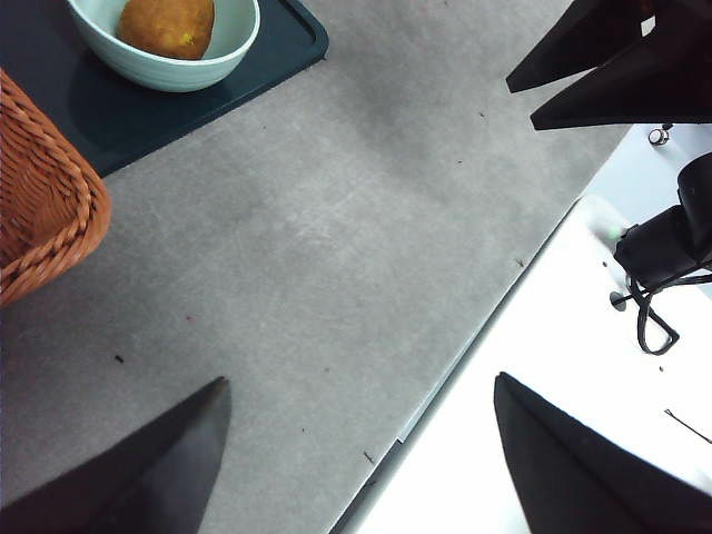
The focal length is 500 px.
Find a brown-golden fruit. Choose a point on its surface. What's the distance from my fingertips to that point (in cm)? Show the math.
Where the fingertips would meet: pixel (368, 388), depth ≈ 12.3 cm
Brown-golden fruit: pixel (168, 25), depth ≈ 32.9 cm
Forward = object depth − fingertip depth = 32.9 − 12.3 = 20.6 cm
Right of the fingertips ≈ -12.8 cm
Down from the fingertips ≈ -18.7 cm
Total distance = √(forward² + right² + down²) = √(20.6² + (-12.8)² + (-18.7)²) = 30.6 cm
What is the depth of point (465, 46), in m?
0.539
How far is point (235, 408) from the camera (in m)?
0.297
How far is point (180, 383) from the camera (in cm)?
29.0
